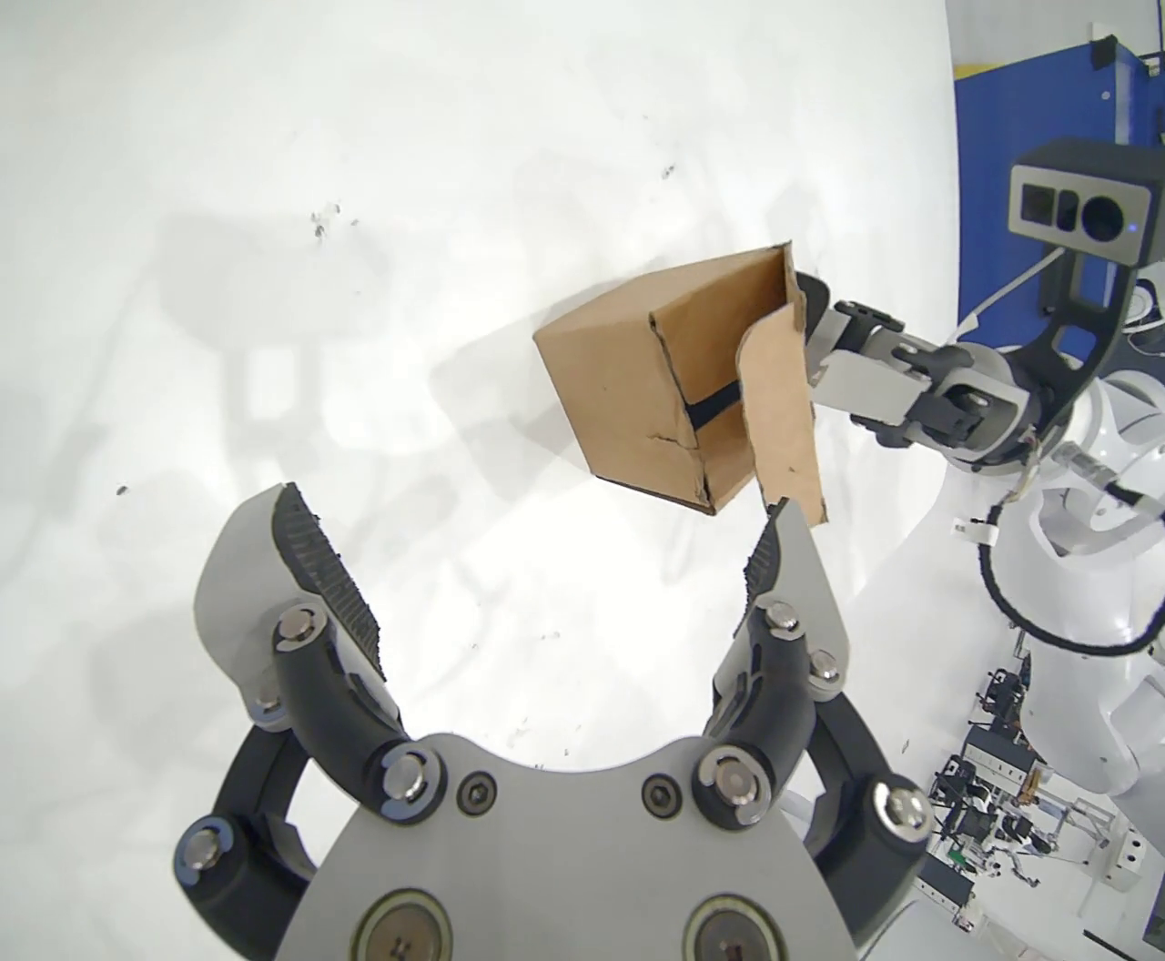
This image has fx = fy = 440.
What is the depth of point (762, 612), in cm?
8.7
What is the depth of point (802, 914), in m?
0.048
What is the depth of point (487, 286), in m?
0.187
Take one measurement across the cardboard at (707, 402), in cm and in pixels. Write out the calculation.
Real size: about 10.5 cm
Edges: (574, 431), (807, 381)
Size in the image = sqrt((807 - 574)^2 + (431 - 381)^2) = 238 px
